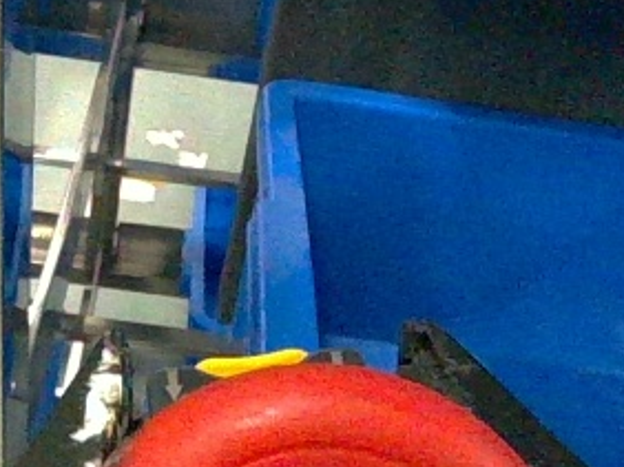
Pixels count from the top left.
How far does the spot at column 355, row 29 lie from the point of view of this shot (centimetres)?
~46.3 centimetres.

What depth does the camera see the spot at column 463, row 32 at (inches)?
~18.5 inches.

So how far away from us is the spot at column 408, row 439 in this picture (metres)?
~0.079 metres.

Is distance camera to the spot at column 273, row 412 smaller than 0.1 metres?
Yes.

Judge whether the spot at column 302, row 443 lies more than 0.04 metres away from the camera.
Yes.

